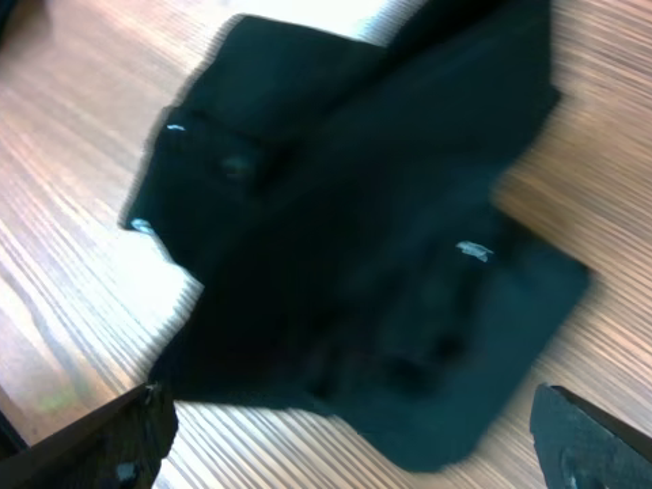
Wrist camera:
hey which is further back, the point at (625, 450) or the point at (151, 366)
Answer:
point at (151, 366)
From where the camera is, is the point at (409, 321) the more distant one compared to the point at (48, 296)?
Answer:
no
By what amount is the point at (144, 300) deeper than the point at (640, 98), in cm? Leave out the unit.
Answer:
13.7
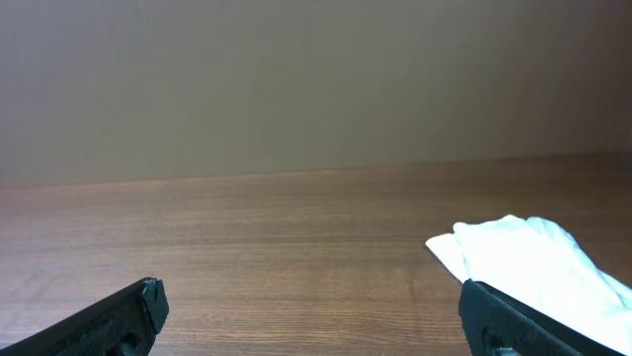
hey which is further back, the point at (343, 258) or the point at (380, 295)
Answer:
point at (343, 258)
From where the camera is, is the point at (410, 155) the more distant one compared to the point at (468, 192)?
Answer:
yes
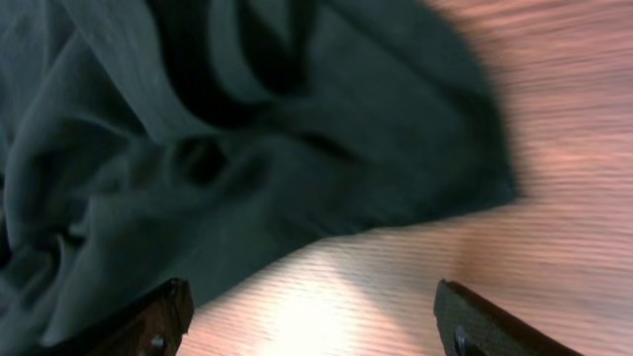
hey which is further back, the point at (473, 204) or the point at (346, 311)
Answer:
point at (346, 311)
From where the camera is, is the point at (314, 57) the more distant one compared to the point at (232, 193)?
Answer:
no
